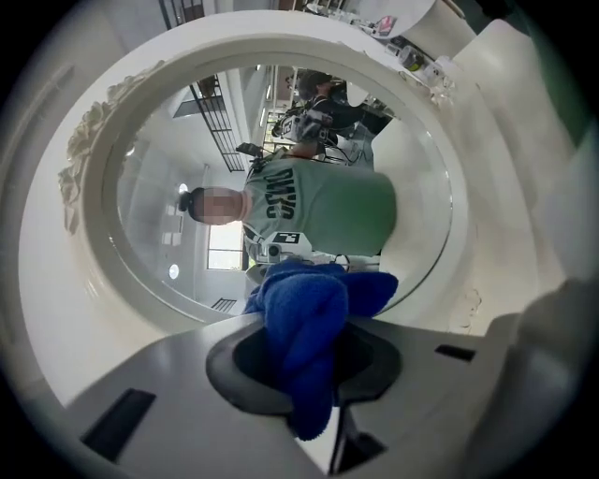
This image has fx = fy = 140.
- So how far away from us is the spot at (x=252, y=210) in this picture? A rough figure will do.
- About 61 centimeters from the camera.
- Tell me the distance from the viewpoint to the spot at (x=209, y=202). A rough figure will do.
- Somewhere near 57 centimeters.
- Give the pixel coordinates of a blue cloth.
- (x=314, y=308)
